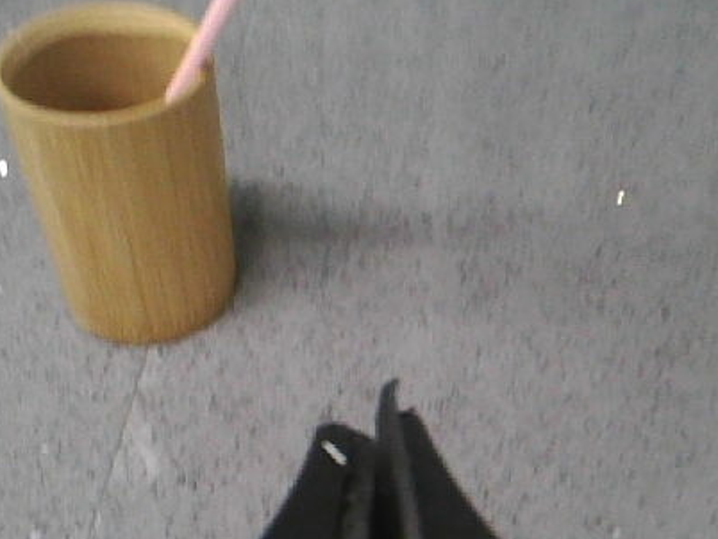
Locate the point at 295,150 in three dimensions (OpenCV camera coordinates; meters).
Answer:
(-0.036, -0.067, 0.495)

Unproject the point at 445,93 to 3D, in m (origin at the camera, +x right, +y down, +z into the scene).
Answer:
(0.053, -0.107, 0.534)

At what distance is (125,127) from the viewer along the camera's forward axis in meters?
0.310

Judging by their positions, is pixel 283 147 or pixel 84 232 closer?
pixel 84 232

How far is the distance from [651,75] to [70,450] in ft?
1.317

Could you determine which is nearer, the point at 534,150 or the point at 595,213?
the point at 595,213

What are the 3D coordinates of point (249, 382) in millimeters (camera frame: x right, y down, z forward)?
(-48, 50, 386)

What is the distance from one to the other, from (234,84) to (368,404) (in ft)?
0.813

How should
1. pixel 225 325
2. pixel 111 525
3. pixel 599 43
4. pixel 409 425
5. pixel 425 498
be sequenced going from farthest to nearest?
pixel 599 43 → pixel 225 325 → pixel 111 525 → pixel 409 425 → pixel 425 498

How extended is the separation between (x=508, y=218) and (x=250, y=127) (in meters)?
0.160

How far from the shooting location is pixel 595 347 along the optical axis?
1.316ft

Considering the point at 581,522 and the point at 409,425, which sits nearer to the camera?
the point at 409,425

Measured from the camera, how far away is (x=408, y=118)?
517 millimetres

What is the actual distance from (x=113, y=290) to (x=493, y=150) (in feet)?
0.762

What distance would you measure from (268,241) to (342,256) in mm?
39

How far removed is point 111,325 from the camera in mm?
389

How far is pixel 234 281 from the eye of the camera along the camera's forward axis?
0.420m

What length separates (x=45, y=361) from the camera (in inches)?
15.50

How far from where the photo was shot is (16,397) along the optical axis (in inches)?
14.97

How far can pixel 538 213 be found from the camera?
1.512 feet

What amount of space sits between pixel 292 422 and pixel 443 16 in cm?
33.4

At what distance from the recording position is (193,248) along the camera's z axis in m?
0.369

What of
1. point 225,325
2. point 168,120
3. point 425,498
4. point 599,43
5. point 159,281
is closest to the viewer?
point 425,498
